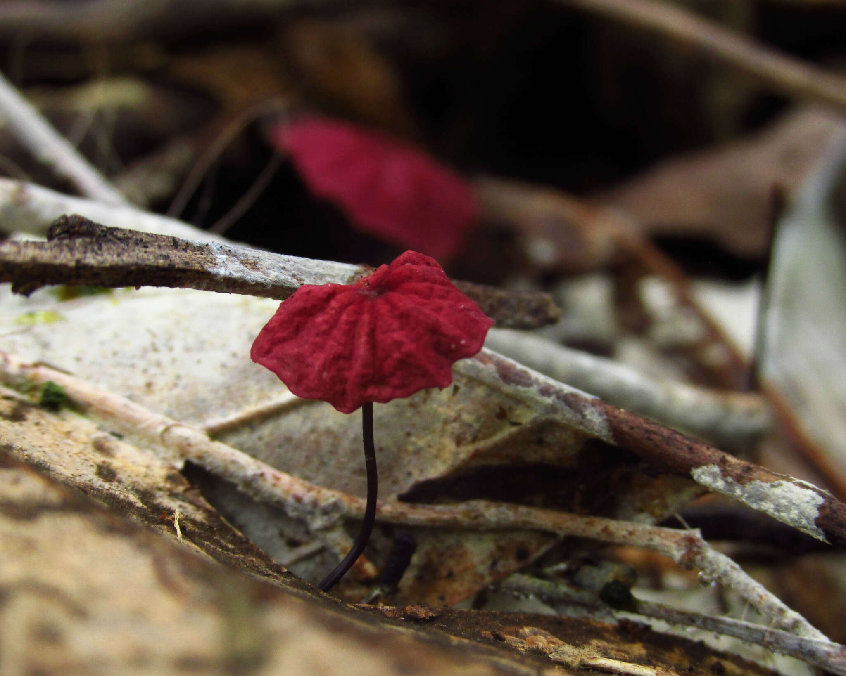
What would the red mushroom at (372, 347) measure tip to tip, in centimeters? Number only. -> 1.9
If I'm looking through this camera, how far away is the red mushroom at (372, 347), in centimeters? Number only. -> 4.9
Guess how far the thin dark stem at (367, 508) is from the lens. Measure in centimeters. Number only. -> 5.3
